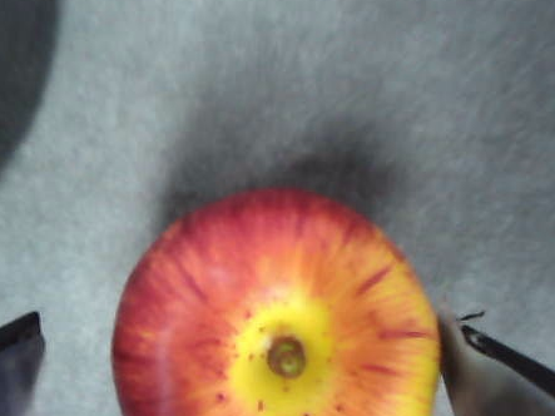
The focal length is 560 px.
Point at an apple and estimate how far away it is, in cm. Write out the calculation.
Pixel: (280, 352)
Opposite edges: (115, 332), (437, 370)
Size in the image = sqrt((437 - 115)^2 + (370 - 332)^2) = 324 px
Actual size ≈ 6.4 cm
Depth = focal length * actual size / size in the image = 560 * 6.4 / 324 = 11.1 cm
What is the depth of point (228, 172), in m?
0.170
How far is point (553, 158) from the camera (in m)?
0.164
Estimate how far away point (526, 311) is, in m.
0.167
